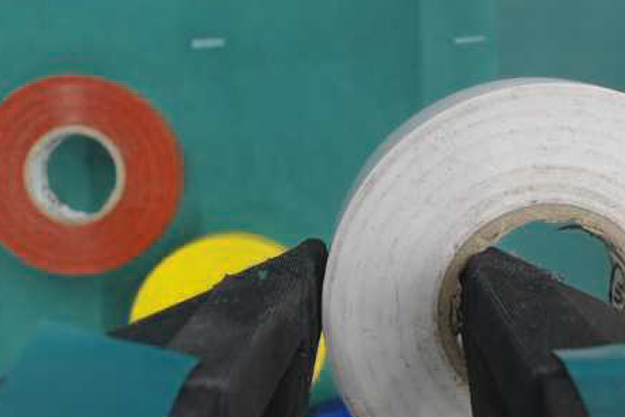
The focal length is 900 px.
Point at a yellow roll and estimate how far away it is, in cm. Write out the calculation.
Pixel: (204, 268)
Edge pixels: (136, 296), (261, 236)
Apparent size = sqrt((261 - 136)**2 + (296 - 236)**2) = 139 px
Real size ~ 5.3 cm
Depth = focal length * real size / apparent size = 900 * 5.3 / 139 = 34.3 cm
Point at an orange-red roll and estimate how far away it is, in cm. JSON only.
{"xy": [77, 172], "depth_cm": 35.8}
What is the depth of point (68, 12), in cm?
35.4
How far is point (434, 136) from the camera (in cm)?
14.2
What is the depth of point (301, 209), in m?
0.367
